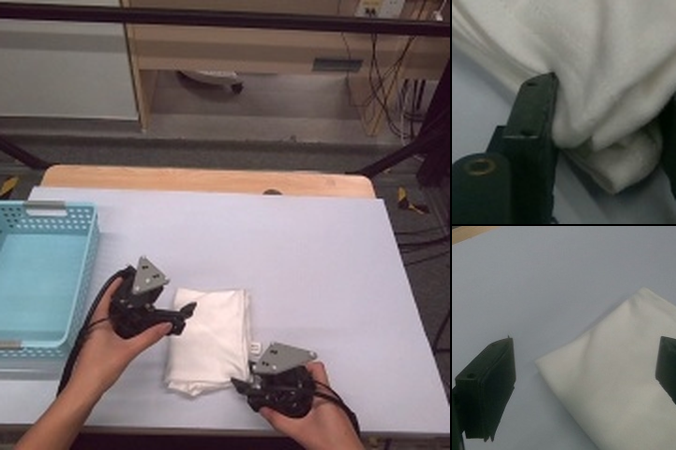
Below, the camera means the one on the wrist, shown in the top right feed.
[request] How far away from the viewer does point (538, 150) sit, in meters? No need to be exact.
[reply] 0.07
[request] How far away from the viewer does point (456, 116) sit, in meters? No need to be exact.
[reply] 0.12
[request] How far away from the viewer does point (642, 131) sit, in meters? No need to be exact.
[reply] 0.09
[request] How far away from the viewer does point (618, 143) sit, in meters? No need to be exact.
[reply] 0.09
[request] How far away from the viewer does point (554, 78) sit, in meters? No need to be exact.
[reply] 0.09
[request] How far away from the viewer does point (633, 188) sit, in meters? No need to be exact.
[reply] 0.09
